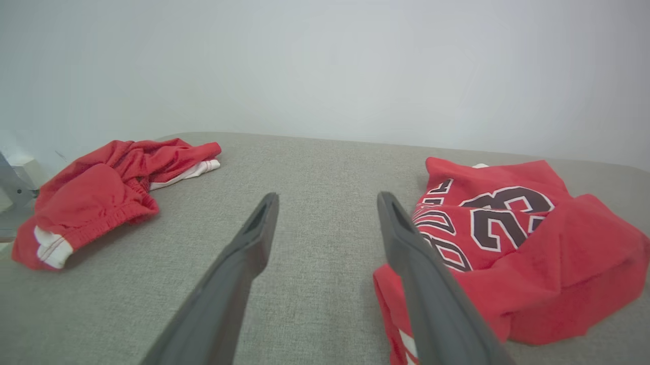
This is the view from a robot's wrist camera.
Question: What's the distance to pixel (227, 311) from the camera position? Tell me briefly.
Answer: About 6.3 cm from the camera.

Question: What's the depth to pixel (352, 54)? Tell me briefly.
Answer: The depth is 53.0 cm.

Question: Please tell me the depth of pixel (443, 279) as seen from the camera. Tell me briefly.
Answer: 6.8 cm.

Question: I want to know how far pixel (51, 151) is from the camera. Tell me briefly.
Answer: The depth is 67.3 cm.

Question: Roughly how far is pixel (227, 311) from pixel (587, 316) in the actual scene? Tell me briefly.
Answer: I'd say 27.7 cm.

